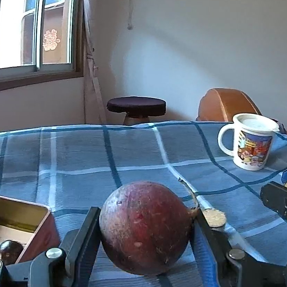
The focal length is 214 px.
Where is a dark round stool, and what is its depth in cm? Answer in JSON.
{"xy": [136, 107], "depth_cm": 204.1}
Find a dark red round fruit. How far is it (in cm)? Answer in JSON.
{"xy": [146, 227], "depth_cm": 9.0}
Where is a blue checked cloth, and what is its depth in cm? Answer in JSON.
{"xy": [72, 156], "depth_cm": 37.3}
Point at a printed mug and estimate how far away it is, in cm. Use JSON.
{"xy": [249, 142], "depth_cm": 37.6}
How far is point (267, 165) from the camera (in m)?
0.411
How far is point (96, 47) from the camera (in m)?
2.396
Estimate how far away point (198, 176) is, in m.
0.371
